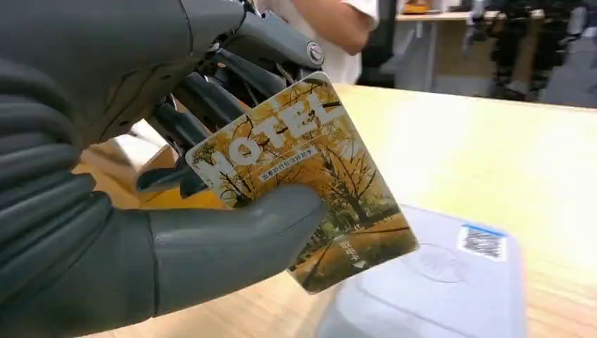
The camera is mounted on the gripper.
What is the Euclidean distance between the spot at column 376, row 151 and the spot at column 370, row 138?
A) 38 millimetres B) 26 millimetres
A
What is the Euclidean distance between the spot at column 329, row 69 and the spot at column 386, row 163?
A) 277 millimetres B) 560 millimetres
B
The spot at column 376, row 151 — depth?
A) 367 millimetres B) 176 millimetres C) 84 millimetres
A
Camera-to-spot at column 329, row 69 range?
A) 833 millimetres B) 499 millimetres C) 1390 millimetres D) 299 millimetres
A
What's the camera depth reading for the spot at column 370, row 138?
A) 400 millimetres B) 216 millimetres
A
What distance is the spot at column 386, row 163 from the camera at?
A) 342 millimetres B) 42 millimetres C) 85 millimetres D) 170 millimetres
A
